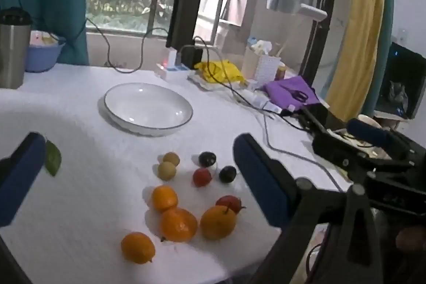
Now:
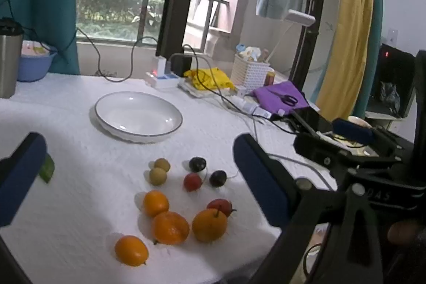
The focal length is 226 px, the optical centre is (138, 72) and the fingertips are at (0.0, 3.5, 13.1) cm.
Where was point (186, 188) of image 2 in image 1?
[196, 183]
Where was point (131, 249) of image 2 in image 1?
[137, 246]
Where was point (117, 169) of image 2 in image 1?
[125, 162]
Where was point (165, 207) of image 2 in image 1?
[173, 203]
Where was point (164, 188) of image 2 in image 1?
[173, 183]
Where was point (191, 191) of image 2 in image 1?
[201, 186]
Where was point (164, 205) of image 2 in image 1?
[172, 200]
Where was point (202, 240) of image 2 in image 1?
[209, 237]
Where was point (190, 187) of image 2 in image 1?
[199, 182]
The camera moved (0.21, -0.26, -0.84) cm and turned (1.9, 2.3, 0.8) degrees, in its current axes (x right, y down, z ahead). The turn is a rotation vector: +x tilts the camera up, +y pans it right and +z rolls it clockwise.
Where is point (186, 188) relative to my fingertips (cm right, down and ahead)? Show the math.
In image 1: (196, 183)
Lens distortion: too large to triangulate
Depth ≈ 29.1 cm
Right of the camera ≈ 7.0 cm
Down from the camera ≈ 16.8 cm
Offset = (right, down, depth) - fingertips = (7.0, 16.8, 29.1) - (0.0, 3.5, 13.1) = (7.0, 13.3, 16.0) cm
Between the fingers? no
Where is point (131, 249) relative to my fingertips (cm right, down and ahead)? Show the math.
In image 1: (137, 246)
Lens distortion: too large to triangulate
Depth ≈ 16.9 cm
Right of the camera ≈ -0.7 cm
Down from the camera ≈ 17.2 cm
Offset = (right, down, depth) - fingertips = (-0.7, 17.2, 16.9) - (0.0, 3.5, 13.1) = (-0.7, 13.7, 3.8) cm
Between the fingers? no
